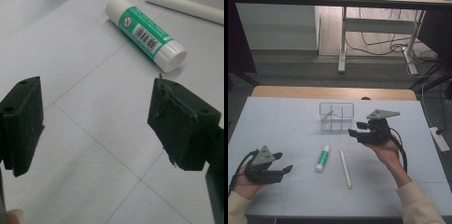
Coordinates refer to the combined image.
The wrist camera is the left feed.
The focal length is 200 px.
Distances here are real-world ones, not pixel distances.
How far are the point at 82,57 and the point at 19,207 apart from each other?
0.466 ft

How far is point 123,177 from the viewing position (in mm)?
146

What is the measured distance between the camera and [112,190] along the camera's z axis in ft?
0.460

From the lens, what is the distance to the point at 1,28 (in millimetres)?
211

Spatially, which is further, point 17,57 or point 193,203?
point 17,57

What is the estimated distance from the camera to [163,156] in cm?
15.7

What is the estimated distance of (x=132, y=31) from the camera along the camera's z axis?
0.200 m

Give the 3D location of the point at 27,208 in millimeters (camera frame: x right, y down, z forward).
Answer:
(-56, 64, 127)

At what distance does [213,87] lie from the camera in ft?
0.639

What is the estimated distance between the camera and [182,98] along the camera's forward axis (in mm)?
94

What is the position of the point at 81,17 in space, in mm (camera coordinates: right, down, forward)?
(-35, -109, 229)

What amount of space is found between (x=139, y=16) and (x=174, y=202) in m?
0.161

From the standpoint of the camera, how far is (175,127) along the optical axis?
0.314 feet

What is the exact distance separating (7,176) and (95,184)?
6.3 centimetres

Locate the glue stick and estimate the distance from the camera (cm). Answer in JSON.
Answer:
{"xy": [145, 35], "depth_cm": 19.0}

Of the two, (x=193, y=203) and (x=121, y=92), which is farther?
(x=121, y=92)

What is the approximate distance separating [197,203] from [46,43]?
0.629 ft

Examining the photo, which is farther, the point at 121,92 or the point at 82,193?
the point at 121,92
